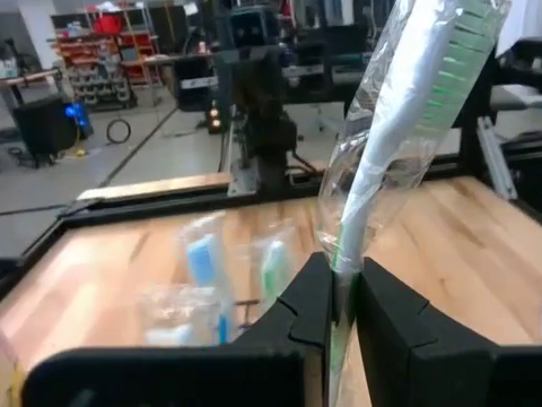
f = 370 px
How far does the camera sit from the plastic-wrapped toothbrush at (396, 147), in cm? 8.7 centimetres
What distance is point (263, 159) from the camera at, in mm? 620 millimetres
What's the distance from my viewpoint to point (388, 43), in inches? 3.6 inches
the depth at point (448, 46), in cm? 8.0 centimetres
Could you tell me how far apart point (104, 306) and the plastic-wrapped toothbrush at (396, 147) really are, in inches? 17.8 inches
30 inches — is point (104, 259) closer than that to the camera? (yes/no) Yes
